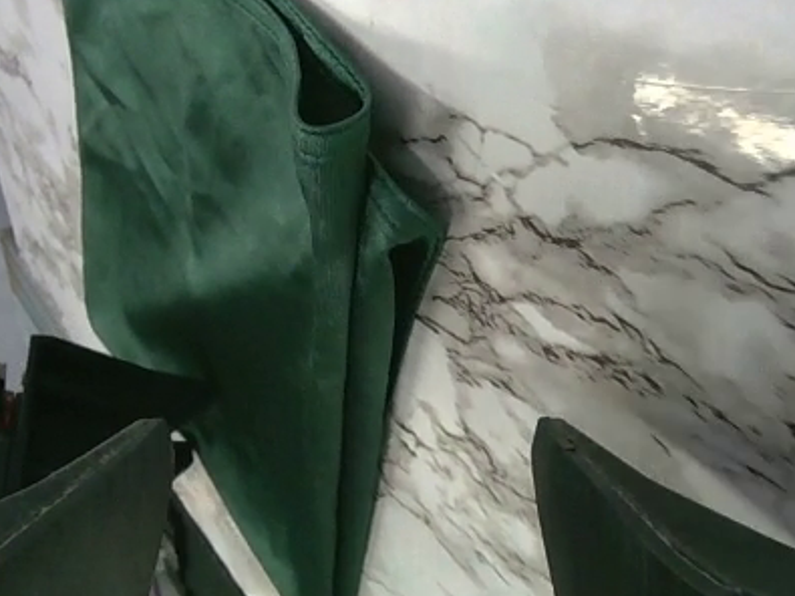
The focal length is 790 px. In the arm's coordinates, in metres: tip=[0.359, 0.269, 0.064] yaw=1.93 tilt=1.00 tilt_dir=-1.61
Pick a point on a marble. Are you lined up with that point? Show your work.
Marble: pixel (701, 87)
Spot straight below the gripper: (536, 354)
Gap right in the image ≈ 0.028 m
Gap up in the image ≈ 0.064 m
Image right, in the arm's axes = (cos(yaw), sin(yaw)) = (cos(1.93), sin(1.93)) = (-0.352, 0.936)
Image up, in the arm's axes = (-sin(yaw), cos(yaw)) = (-0.936, -0.352)
Move = gap right × image right + gap up × image up = 0.028 × (-0.352, 0.936) + 0.064 × (-0.936, -0.352) = (-0.070, 0.004) m
Target = tip + move = (0.359, 0.269) + (-0.070, 0.004) = (0.289, 0.273) m
Distance to move = √((-0.070)² + 0.004²) = 0.070 m
Lined up (within 0.02 m)? 0.070 ≥ 0.02, so no
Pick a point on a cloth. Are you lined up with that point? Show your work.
Cloth: pixel (258, 256)
Spot straight below the gripper: (536, 354)
Gap right in the image ≈ -0.116 m
Gap up in the image ≈ -0.018 m (measured in the arm's xy plane; from this camera angle, the point appears above the landing spot)
Image right, in the arm's axes = (cos(yaw), sin(yaw)) = (cos(1.93), sin(1.93)) = (-0.352, 0.936)
Image up, in the arm's axes = (-sin(yaw), cos(yaw)) = (-0.936, -0.352)
Move = gap right × image right + gap up × image up = -0.116 × (-0.352, 0.936) + (-0.018) × (-0.936, -0.352) = (0.058, -0.102) m
Target = tip + move = (0.359, 0.269) + (0.058, -0.102) = (0.417, 0.167) m
Distance to move = √(0.058² + (-0.102)²) = 0.117 m
Lined up (within 0.02 m)? 0.117 ≥ 0.02, so no
